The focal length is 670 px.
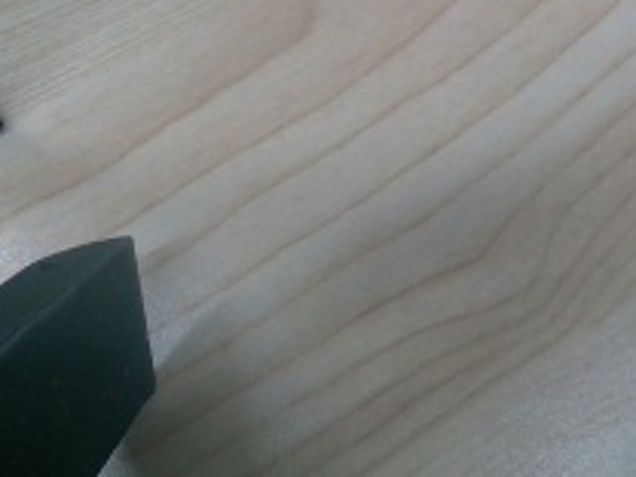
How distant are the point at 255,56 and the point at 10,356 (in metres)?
0.102

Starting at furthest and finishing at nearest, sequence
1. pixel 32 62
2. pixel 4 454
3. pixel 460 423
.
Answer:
pixel 32 62 → pixel 460 423 → pixel 4 454

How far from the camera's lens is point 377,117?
0.477ft

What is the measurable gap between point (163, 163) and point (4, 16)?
0.058m

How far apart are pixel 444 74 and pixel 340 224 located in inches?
1.71

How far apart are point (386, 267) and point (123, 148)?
0.204 ft

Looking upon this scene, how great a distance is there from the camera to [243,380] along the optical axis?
12.4cm

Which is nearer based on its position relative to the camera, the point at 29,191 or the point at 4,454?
the point at 4,454

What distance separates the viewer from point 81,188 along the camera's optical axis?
0.146m

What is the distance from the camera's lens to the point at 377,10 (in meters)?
0.158

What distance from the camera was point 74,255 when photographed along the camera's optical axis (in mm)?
92

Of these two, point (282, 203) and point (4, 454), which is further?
point (282, 203)

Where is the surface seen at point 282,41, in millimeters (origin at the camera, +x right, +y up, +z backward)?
(-7, 45, -157)

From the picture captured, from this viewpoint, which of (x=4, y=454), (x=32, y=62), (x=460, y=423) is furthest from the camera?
(x=32, y=62)

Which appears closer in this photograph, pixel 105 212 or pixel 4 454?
pixel 4 454

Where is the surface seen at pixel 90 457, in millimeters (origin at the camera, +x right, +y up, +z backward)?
(-27, -26, -83)

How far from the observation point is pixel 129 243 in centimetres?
9.5

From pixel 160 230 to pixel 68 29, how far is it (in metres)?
0.059

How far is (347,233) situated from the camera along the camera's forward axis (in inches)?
5.29

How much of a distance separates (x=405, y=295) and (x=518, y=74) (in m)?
0.059

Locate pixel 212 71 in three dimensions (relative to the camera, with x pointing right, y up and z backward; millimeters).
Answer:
(-23, 37, -155)

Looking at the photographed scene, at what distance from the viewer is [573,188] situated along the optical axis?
0.133 metres

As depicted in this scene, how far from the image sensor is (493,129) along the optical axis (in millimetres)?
141
